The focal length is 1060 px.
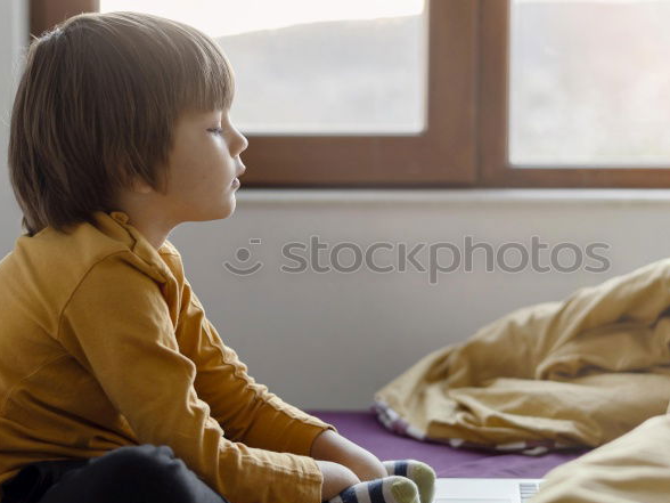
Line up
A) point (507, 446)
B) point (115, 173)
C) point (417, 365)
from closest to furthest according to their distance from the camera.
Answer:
point (115, 173) < point (507, 446) < point (417, 365)

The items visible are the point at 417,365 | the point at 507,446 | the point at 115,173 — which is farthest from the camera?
the point at 417,365

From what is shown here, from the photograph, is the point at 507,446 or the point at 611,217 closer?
the point at 507,446

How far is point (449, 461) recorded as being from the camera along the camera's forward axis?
141 cm

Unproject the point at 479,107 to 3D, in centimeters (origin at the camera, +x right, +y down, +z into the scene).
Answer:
(27, -27, 200)

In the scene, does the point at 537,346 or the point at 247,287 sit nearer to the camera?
the point at 537,346

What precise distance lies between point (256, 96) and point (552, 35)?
0.58 metres

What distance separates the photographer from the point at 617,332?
63.9 inches

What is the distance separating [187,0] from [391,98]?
42 cm

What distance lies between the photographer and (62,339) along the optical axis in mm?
1074

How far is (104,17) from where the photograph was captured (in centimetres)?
118

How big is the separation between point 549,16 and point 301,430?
1107mm

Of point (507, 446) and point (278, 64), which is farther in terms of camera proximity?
point (278, 64)

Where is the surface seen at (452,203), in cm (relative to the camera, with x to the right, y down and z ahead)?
(22, -9, 193)

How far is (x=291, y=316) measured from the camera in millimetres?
1980

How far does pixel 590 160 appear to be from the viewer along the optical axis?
2047 mm

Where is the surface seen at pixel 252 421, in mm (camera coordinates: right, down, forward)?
(-100, 207, 1298)

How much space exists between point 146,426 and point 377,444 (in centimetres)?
52

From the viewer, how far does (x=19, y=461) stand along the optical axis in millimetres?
1084

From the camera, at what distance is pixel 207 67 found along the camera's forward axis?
3.91 ft

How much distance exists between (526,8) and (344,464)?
1.13 m

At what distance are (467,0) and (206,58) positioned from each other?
89 centimetres

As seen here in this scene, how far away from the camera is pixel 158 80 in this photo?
45.6 inches
